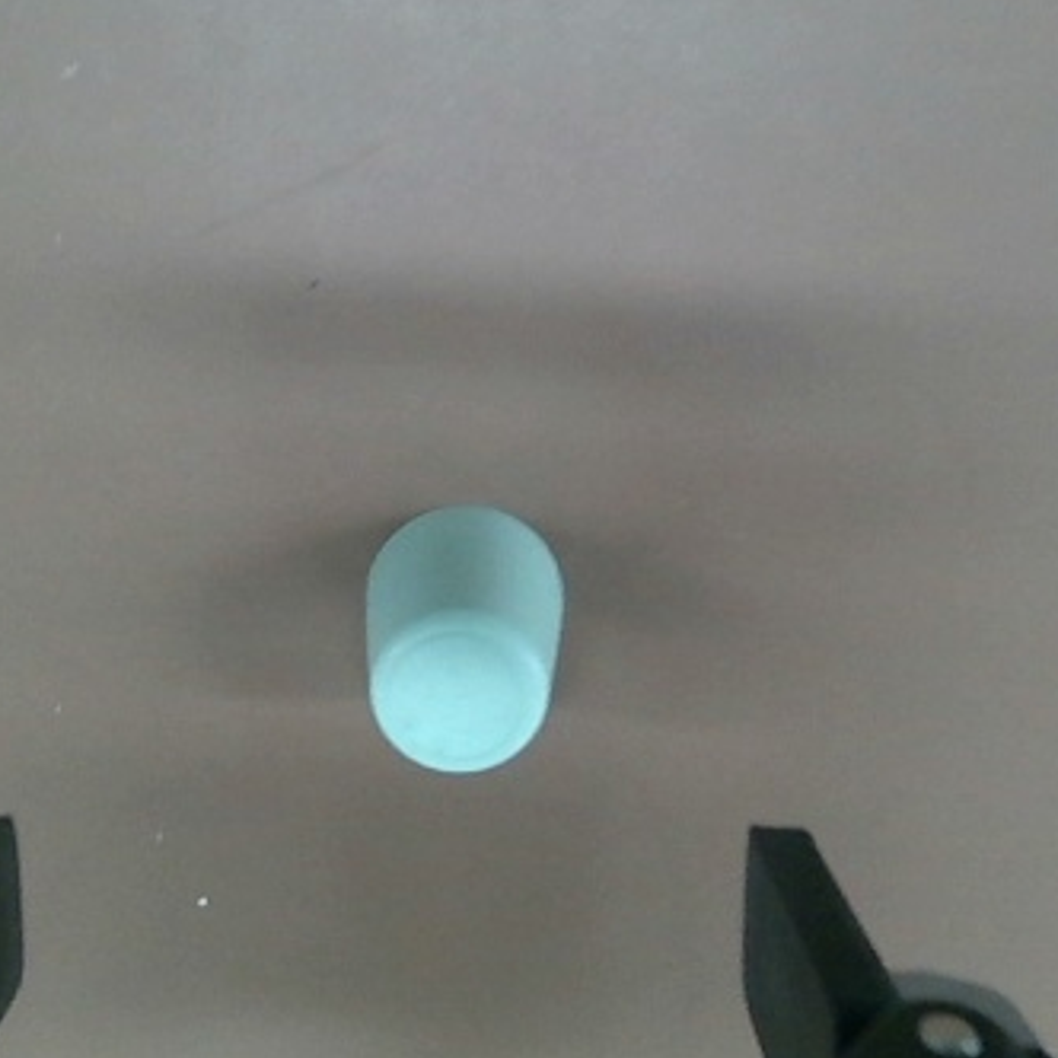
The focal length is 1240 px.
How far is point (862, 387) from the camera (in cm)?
44.9
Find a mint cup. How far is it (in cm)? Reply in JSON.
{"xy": [463, 584], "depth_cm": 40.0}
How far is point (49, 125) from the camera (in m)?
0.43
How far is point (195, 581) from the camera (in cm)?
46.9
